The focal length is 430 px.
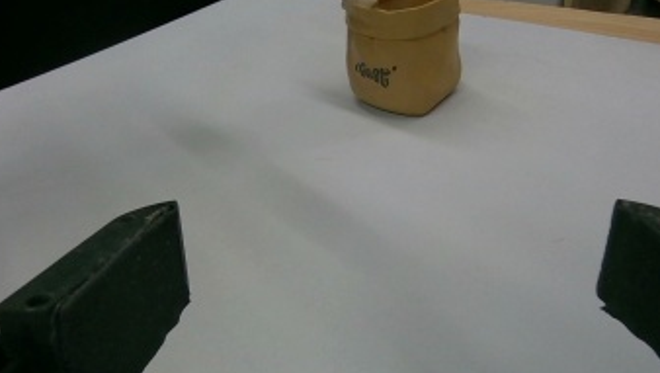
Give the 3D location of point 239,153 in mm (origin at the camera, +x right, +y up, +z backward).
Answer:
(-66, 24, -317)

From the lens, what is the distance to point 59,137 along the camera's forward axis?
39.8 cm

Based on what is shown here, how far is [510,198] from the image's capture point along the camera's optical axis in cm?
22.6

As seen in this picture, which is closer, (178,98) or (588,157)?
(588,157)

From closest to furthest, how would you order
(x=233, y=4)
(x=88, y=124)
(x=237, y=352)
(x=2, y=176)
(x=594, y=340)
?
(x=594, y=340) < (x=237, y=352) < (x=2, y=176) < (x=88, y=124) < (x=233, y=4)

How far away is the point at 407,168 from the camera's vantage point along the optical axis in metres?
0.263

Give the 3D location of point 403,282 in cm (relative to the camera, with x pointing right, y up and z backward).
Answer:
(3.5, -4.6, -20.1)

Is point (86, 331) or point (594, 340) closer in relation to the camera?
point (86, 331)

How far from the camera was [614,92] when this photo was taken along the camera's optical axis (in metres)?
0.277

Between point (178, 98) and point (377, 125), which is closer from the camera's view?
point (377, 125)

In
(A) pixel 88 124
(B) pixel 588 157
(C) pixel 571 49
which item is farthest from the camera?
(A) pixel 88 124

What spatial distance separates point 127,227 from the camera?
0.080 m

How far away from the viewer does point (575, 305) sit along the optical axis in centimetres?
17.2

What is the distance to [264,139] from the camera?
324mm

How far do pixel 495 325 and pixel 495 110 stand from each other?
0.168 metres

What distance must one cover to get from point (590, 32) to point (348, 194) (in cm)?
30.5

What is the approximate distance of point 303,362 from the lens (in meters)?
0.181

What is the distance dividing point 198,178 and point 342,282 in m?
0.146

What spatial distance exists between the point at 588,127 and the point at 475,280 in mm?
140

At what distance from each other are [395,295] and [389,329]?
0.017 metres

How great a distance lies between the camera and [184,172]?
0.312 m

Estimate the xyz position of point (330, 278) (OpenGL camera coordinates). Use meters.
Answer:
(0.001, -0.046, -0.212)

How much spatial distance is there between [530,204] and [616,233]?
5.71 inches
